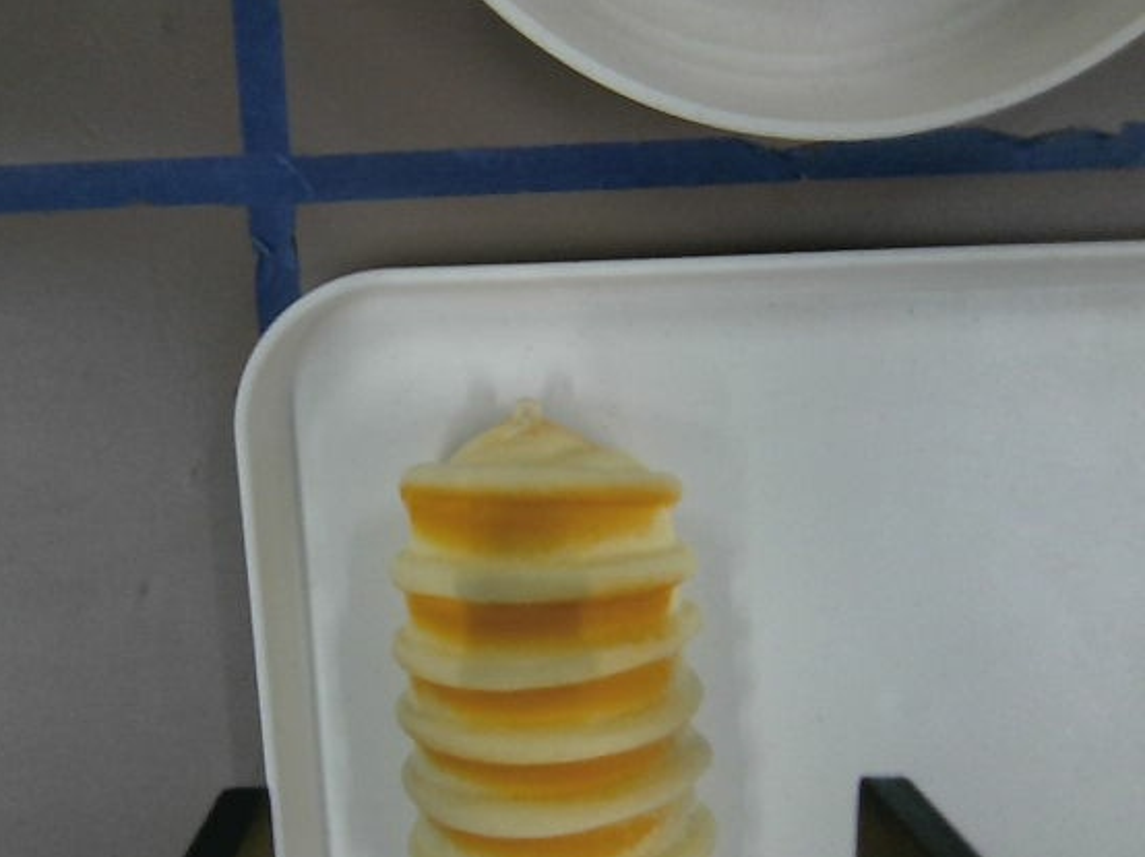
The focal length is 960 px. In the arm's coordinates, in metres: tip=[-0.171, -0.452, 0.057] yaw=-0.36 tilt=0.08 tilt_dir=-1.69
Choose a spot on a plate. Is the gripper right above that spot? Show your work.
Plate: pixel (900, 436)
Where the gripper would land: (547, 734)
Error right in the image ≈ 0.086 m
Error up in the image ≈ 0.050 m
Image right, in the arm's axes = (cos(yaw), sin(yaw)) = (cos(-0.36), sin(-0.36)) = (0.936, -0.352)
Image up, in the arm's axes = (-sin(yaw), cos(yaw)) = (0.352, 0.936)
Move = error right × image right + error up × image up = 0.086 × (0.936, -0.352) + 0.050 × (0.352, 0.936) = (0.098, 0.017) m
Goal = tip + move = (-0.171, -0.452) + (0.098, 0.017) = (-0.073, -0.435) m
Distance to move = √(0.098² + 0.017²) = 0.099 m
Lined up (within 0.02 m)? 0.099 ≥ 0.02, so no
